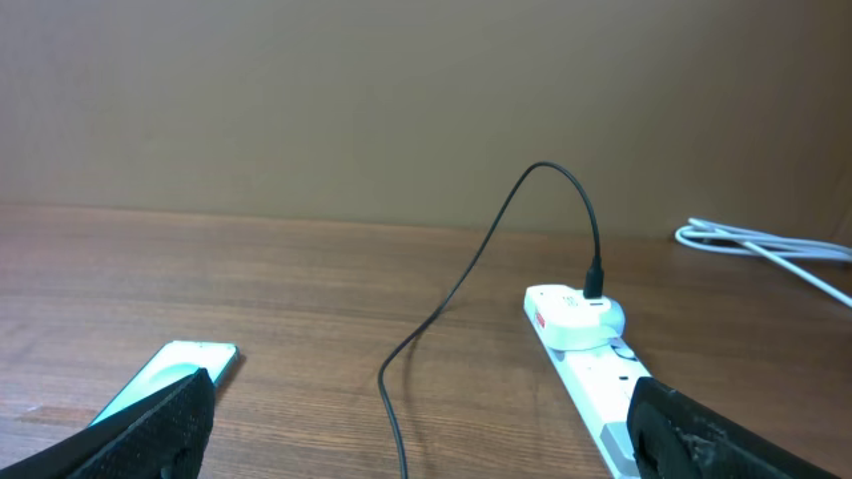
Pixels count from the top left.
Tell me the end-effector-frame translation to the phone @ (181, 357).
Left by 20.5cm, then down by 17.1cm, then forward by 21.5cm.
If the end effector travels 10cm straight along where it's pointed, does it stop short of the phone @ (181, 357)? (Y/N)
Y.
